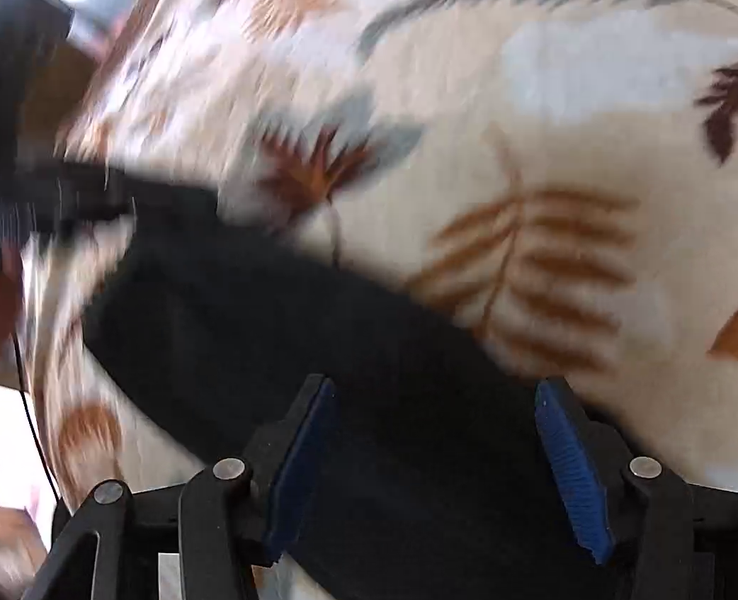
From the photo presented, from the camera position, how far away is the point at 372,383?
18.3 cm

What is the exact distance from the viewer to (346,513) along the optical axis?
0.173 m

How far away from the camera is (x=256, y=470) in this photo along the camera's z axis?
0.274ft

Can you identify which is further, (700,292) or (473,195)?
(473,195)

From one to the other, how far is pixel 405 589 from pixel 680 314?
0.158 m

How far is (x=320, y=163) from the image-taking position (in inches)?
9.89

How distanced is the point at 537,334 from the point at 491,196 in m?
0.068

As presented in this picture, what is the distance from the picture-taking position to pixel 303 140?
0.266 meters

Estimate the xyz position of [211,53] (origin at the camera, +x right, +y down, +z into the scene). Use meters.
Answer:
(-0.175, -0.251, 0.383)

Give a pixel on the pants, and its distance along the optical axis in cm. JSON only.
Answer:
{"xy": [350, 350], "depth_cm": 19.2}

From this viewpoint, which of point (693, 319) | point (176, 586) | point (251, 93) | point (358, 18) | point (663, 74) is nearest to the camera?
point (693, 319)

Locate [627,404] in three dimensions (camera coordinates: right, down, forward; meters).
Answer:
(0.095, 0.041, 0.139)

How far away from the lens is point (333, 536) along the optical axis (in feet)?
0.569

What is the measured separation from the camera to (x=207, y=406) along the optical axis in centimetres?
21.5

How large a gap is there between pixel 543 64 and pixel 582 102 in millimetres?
36

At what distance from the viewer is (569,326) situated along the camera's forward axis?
15.8 centimetres

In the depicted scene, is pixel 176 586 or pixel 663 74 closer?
pixel 663 74

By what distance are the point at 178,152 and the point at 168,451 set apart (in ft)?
0.788
